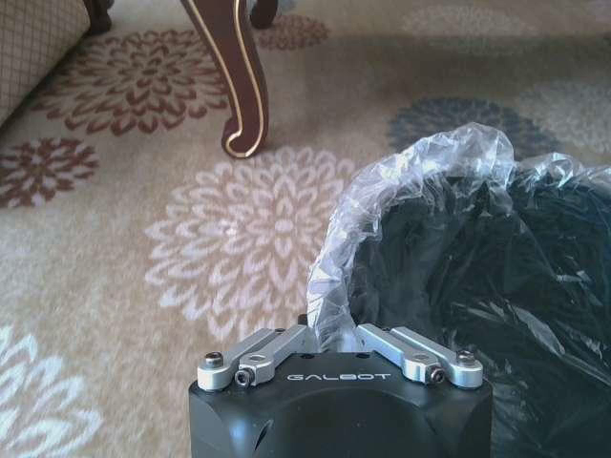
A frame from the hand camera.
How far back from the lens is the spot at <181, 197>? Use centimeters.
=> 68.8 cm from the camera.
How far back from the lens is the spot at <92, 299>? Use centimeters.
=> 54.2 cm from the camera.
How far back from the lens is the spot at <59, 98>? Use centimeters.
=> 91.0 cm from the camera.
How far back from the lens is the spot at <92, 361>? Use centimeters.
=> 48.1 cm from the camera.
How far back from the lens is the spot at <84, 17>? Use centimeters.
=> 105.3 cm from the camera.
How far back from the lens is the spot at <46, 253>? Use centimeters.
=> 59.6 cm from the camera.
